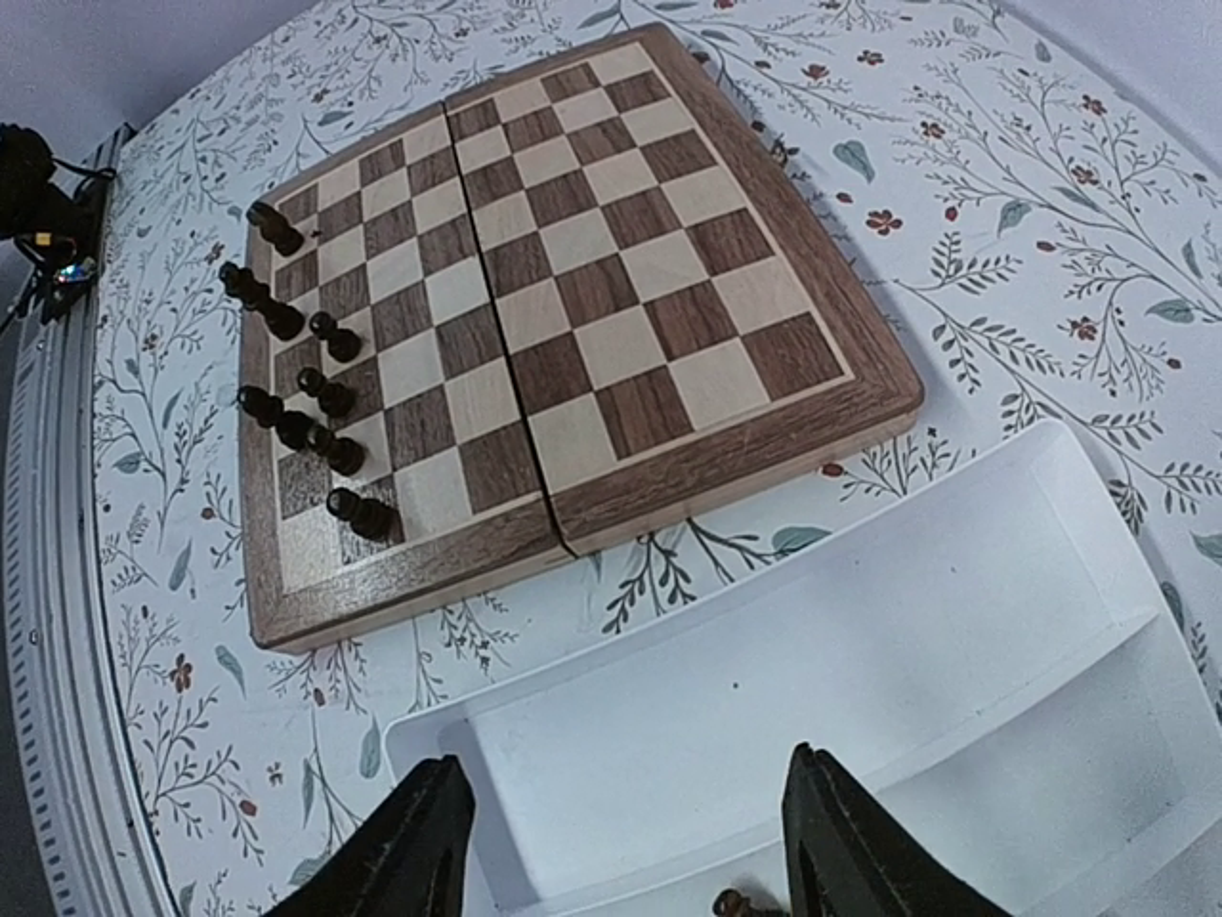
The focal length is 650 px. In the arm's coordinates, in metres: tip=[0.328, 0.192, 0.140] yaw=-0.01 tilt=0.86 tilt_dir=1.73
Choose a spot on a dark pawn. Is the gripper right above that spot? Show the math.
Dark pawn: at (371, 520)
Where the gripper would land: (694, 746)
Gap right in the picture ≈ -0.115 m
Gap up in the picture ≈ 0.083 m
Picture right, in the arm's axes = (cos(yaw), sin(yaw)) = (cos(-0.01), sin(-0.01)) = (1.000, -0.010)
Picture up, in the arm's axes = (-sin(yaw), cos(yaw)) = (0.010, 1.000)
Move = gap right · picture right + gap up · picture up = -0.115 · (1.000, -0.010) + 0.083 · (0.010, 1.000) = (-0.114, 0.084) m
New position = tip + move = (0.328, 0.192) + (-0.114, 0.084) = (0.214, 0.276) m
Length of the move = √((-0.114)² + 0.084²) = 0.142 m
Lined up (within 0.02 m)? 0.142 ≥ 0.02, so no
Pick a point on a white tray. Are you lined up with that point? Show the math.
White tray: at (978, 644)
Where the gripper would land: (694, 746)
Gap right in the picture ≈ 0.106 m
Gap up in the picture ≈ 0.025 m
Picture right, in the arm's axes = (cos(yaw), sin(yaw)) = (cos(-0.01), sin(-0.01)) = (1.000, -0.010)
Picture up, in the arm's axes = (-sin(yaw), cos(yaw)) = (0.010, 1.000)
Move = gap right · picture right + gap up · picture up = 0.106 · (1.000, -0.010) + 0.025 · (0.010, 1.000) = (0.106, 0.024) m
New position = tip + move = (0.328, 0.192) + (0.106, 0.024) = (0.434, 0.216) m
Length of the move = √(0.106² + 0.024²) = 0.109 m
Lined up (within 0.02 m)? 0.109 ≥ 0.02, so no
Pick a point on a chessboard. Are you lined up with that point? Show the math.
Chessboard: at (613, 323)
Where the gripper would land: (694, 746)
Gap right in the picture ≈ -0.020 m
Gap up in the picture ≈ 0.159 m
Picture right, in the arm's axes = (cos(yaw), sin(yaw)) = (cos(-0.01), sin(-0.01)) = (1.000, -0.010)
Picture up, in the arm's axes = (-sin(yaw), cos(yaw)) = (0.010, 1.000)
Move = gap right · picture right + gap up · picture up = -0.020 · (1.000, -0.010) + 0.159 · (0.010, 1.000) = (-0.018, 0.159) m
New position = tip + move = (0.328, 0.192) + (-0.018, 0.159) = (0.310, 0.351) m
Length of the move = √((-0.018)² + 0.159²) = 0.160 m
Lined up (within 0.02 m)? 0.160 ≥ 0.02, so no
